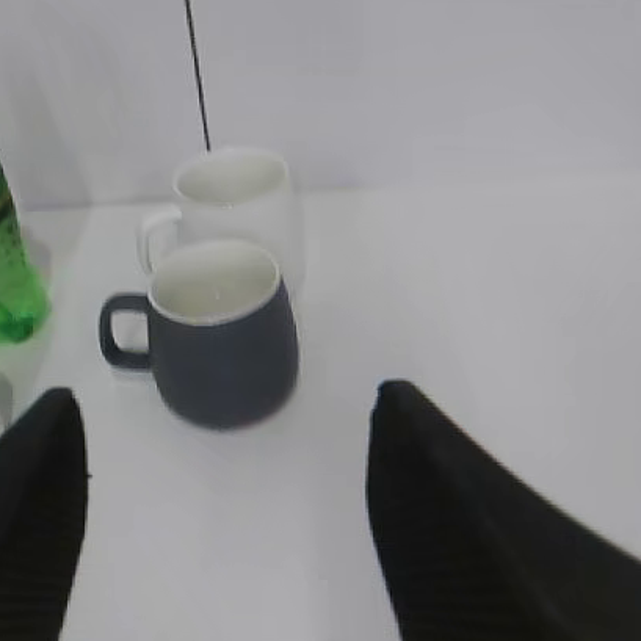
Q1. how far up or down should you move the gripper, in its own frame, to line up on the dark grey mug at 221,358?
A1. down 129 mm

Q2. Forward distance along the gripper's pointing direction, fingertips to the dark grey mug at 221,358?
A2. ~251 mm

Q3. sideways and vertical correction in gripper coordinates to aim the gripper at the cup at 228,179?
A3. right 7 mm / down 87 mm

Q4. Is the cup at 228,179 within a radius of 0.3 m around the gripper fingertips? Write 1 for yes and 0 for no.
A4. 0

